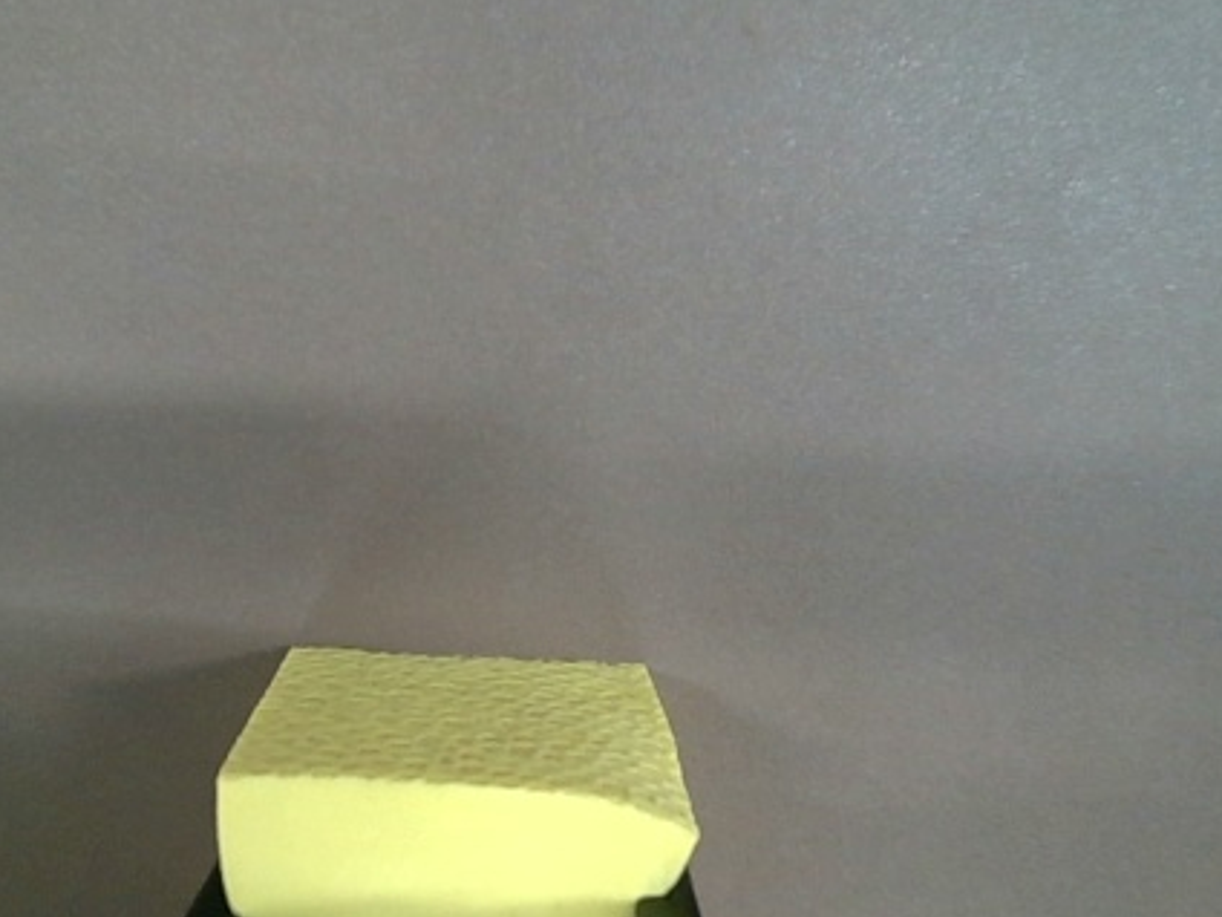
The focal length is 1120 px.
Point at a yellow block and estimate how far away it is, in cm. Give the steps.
Position in the image: (445, 831)
Edge pixels: (237, 909), (629, 909)
Apparent size = 629 − 237 = 392 px
Physical size ≈ 4.8 cm
Distance = focal length × physical size / apparent size = 1120 × 4.8 / 392 = 13.7 cm
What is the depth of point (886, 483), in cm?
18.3
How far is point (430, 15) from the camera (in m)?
0.172
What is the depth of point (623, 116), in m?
0.174
